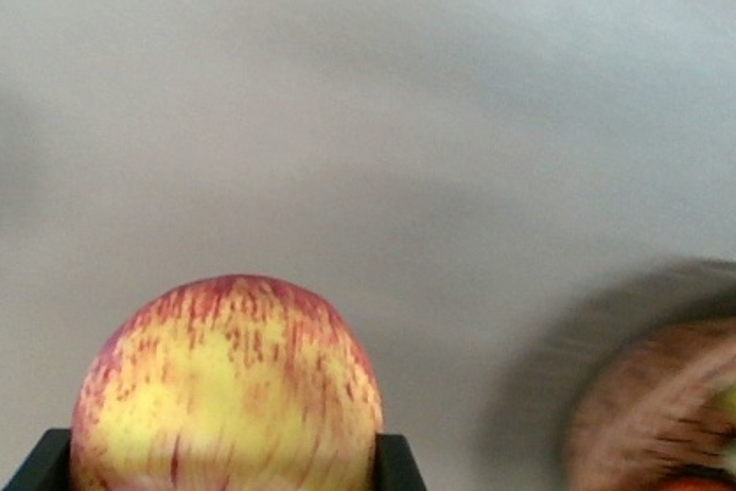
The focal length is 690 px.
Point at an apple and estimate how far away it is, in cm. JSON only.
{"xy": [229, 419], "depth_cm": 12.6}
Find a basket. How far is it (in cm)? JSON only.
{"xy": [643, 423], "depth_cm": 35.2}
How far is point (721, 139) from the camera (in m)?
0.36
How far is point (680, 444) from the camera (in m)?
0.43
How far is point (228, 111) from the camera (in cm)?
34.2
